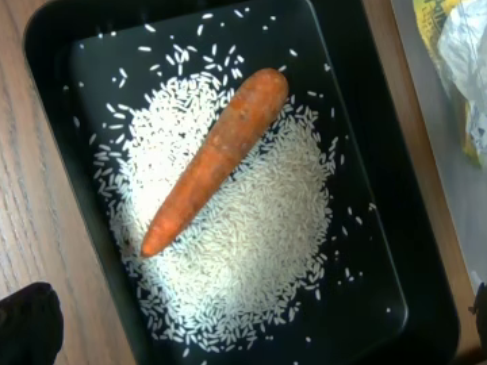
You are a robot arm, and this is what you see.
(1) Keeping the black tray @ x=395, y=344 where it is, which way must the carrot be moved to reach it, right or left?
Solution: Right.
(2) Assess: is the carrot too wide for a finger spread of 1 cm? Write 1 for yes and 0 for no.
Solution: 1
(3) With respect to the picture, does the carrot head down or up to reach the black tray @ x=395, y=344?
Solution: Down.
